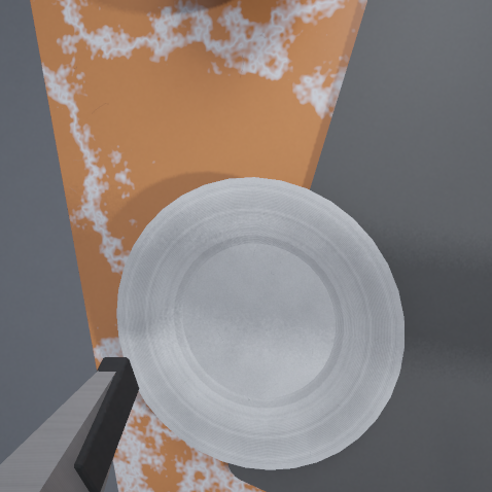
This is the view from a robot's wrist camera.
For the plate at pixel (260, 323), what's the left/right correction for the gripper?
left by 2.7 centimeters
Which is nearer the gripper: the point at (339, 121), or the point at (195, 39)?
the point at (339, 121)
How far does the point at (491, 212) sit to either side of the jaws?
right by 8.3 centimeters
